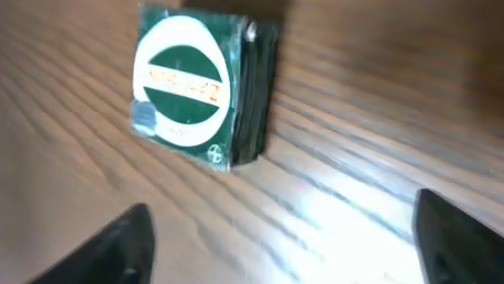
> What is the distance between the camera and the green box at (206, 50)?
14.4 cm.
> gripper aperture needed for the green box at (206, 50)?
6.4 cm.
